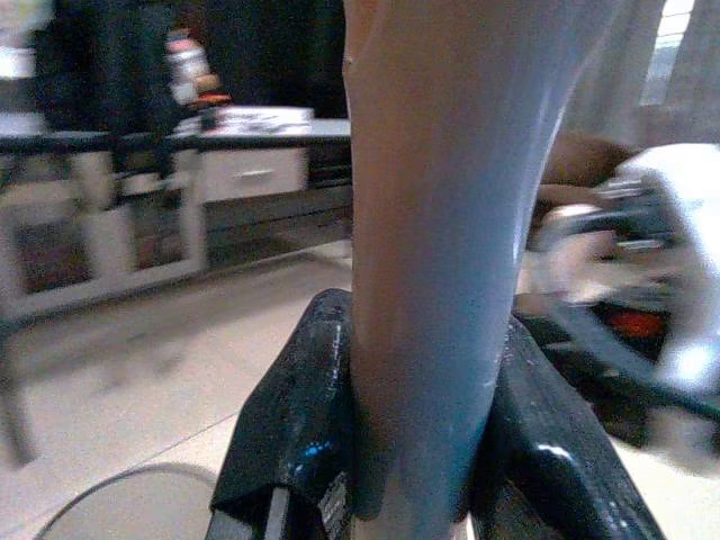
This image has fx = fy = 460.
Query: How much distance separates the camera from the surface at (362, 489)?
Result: 67 mm
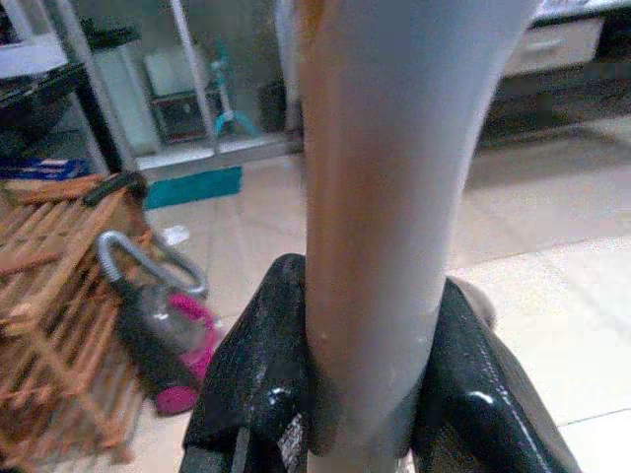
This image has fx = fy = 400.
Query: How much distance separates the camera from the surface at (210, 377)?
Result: 62 mm
